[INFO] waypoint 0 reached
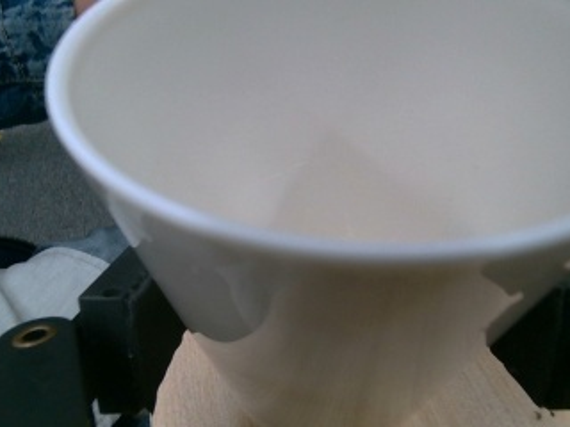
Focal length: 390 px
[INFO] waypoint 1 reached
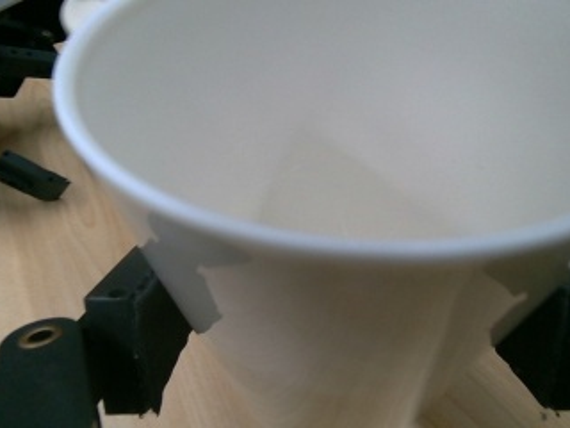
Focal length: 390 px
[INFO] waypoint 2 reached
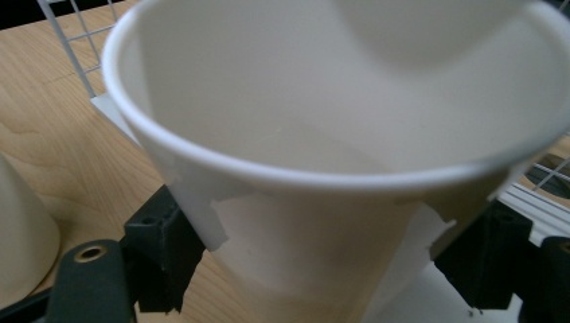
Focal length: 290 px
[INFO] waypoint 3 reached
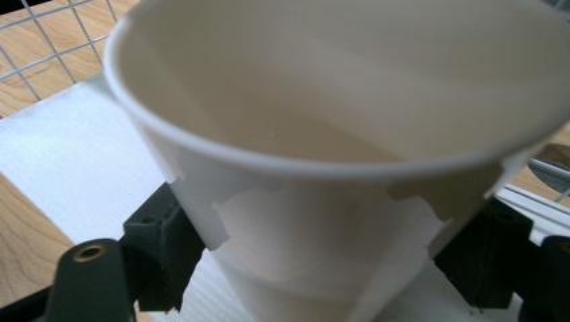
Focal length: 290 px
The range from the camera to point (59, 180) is 16 cm.
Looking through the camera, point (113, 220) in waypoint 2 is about 18 cm away.
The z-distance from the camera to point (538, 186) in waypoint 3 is 17 cm.
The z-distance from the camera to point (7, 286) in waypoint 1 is 22 cm.
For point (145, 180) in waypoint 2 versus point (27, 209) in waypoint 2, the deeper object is point (145, 180) in waypoint 2.
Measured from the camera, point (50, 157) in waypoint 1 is 29 cm away.
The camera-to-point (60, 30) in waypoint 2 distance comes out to 21 cm.
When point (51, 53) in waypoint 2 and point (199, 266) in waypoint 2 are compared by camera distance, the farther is point (51, 53) in waypoint 2.
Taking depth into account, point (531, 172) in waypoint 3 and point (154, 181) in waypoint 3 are 23 cm apart.
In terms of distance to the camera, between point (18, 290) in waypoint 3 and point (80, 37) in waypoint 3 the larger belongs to point (80, 37) in waypoint 3.
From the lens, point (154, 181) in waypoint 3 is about 16 cm away.
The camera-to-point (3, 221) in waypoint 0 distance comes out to 100 cm.
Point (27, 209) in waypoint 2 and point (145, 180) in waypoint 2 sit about 7 cm from each other.
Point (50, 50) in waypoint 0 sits 25 cm from the camera.
